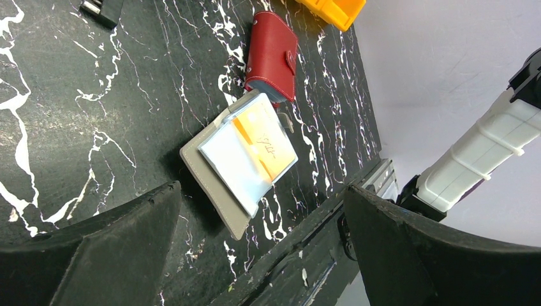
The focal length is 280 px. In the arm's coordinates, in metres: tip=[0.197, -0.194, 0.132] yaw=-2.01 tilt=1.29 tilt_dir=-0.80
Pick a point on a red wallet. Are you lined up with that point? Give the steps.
Red wallet: at (273, 44)
Going straight down, the gripper lands at: (145, 199)
Offset right in the picture ≈ 0.123 m
Offset up in the picture ≈ 0.199 m
Picture right, in the arm's axes = (cos(yaw), sin(yaw)) = (cos(-2.01), sin(-2.01)) = (-0.425, -0.905)
Picture up, in the arm's axes = (-sin(yaw), cos(yaw)) = (0.905, -0.425)
Move = offset right × picture right + offset up × picture up = 0.123 × (-0.425, -0.905) + 0.199 × (0.905, -0.425) = (0.128, -0.196) m
New position = tip + move = (0.197, -0.194) + (0.128, -0.196) = (0.325, -0.390) m
Length of the move = √(0.128² + (-0.196)²) = 0.234 m
Lined up (within 0.02 m)? 0.234 ≥ 0.02, so no
